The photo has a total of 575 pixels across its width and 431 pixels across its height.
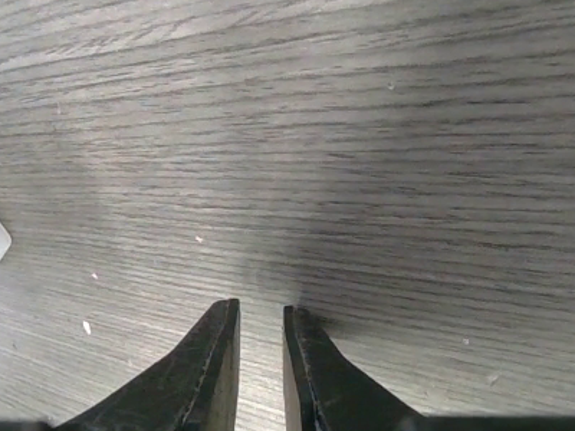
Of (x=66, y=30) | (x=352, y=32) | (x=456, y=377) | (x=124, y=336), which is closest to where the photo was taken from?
(x=352, y=32)

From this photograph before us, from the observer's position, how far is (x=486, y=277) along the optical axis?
4.54 inches

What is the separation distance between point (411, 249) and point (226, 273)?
55 millimetres

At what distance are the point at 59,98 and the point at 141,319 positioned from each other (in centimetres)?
7.1

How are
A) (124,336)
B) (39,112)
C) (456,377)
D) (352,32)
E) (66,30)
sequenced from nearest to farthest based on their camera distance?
(352,32), (456,377), (66,30), (39,112), (124,336)

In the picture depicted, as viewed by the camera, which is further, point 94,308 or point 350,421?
point 94,308

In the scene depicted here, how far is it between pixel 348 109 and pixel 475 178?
0.086ft

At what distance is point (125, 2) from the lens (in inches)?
5.40

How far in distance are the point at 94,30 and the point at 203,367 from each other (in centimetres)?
8.8

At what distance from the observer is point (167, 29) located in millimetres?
134

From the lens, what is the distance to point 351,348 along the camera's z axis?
5.69 inches

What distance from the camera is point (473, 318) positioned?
0.396ft

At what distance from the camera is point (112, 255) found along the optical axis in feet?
0.610

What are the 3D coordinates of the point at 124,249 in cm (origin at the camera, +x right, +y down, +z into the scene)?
(-4.8, 1.0, 18.0)

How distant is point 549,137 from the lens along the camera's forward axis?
9.8 centimetres

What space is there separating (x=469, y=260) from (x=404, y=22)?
0.145 ft

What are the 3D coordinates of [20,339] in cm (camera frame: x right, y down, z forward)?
(-11.3, 5.3, 25.6)

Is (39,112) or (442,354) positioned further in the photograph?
(39,112)

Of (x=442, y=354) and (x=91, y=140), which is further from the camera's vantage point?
(x=91, y=140)

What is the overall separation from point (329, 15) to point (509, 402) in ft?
0.273

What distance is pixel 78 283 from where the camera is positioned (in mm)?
206

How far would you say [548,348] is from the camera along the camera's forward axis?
0.114m

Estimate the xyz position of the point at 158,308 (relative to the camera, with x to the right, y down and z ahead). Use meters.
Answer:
(-0.039, 0.028, 0.184)
